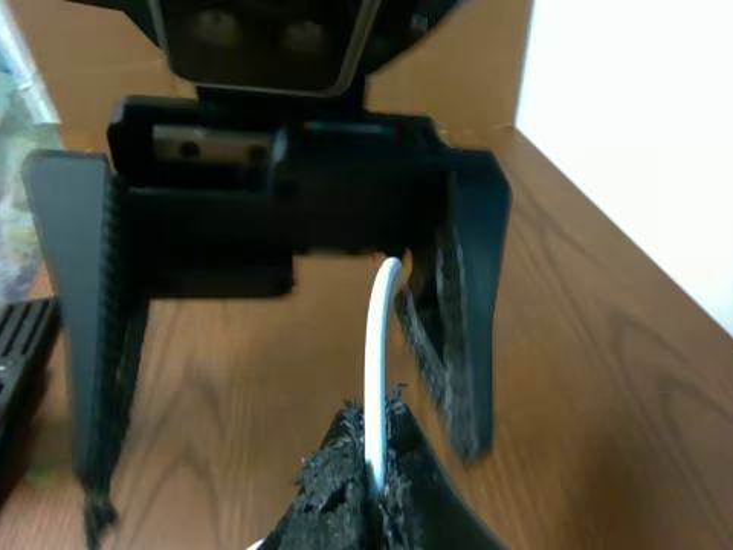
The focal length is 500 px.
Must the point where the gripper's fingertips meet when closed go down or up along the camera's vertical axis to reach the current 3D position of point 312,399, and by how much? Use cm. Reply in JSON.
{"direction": "down", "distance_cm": 8.8}

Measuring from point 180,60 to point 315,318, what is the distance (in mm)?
471

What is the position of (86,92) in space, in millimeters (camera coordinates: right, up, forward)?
(-456, 297, 792)

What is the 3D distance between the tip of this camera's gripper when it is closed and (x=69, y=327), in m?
0.070

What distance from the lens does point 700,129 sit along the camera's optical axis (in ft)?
1.739

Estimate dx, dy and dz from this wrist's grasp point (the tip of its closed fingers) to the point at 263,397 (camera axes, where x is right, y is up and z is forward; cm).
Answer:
(-10.1, -8.8, 39.7)

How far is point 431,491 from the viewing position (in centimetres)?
6.6

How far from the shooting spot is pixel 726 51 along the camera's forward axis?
1.598ft

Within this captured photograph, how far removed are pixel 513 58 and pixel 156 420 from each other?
80.4 cm

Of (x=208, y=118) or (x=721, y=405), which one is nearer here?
(x=208, y=118)

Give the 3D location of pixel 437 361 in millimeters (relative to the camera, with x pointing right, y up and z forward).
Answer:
(21, -26, 150)

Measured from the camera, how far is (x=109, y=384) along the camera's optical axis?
0.373ft

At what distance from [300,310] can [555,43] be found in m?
0.589

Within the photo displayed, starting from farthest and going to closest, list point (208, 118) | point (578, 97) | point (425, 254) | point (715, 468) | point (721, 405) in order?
point (578, 97) > point (721, 405) > point (715, 468) > point (425, 254) > point (208, 118)

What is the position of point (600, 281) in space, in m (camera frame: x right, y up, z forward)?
(0.283, -0.008, 0.600)

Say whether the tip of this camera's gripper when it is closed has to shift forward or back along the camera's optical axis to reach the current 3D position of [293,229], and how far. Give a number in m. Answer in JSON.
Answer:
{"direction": "forward", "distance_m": 0.064}

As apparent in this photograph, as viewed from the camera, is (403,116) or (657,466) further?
(657,466)

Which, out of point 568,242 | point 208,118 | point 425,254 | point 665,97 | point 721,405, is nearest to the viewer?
point 208,118

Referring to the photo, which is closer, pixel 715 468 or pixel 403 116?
pixel 403 116

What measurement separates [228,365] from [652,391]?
426 mm

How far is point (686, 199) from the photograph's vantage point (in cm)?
56.2

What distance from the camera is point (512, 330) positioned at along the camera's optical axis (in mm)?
547

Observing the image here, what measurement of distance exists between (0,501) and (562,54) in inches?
35.09

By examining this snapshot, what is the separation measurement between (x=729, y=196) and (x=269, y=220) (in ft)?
1.759

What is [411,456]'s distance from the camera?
0.245ft

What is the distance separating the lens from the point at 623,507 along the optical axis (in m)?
0.394

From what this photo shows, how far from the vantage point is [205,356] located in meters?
0.538
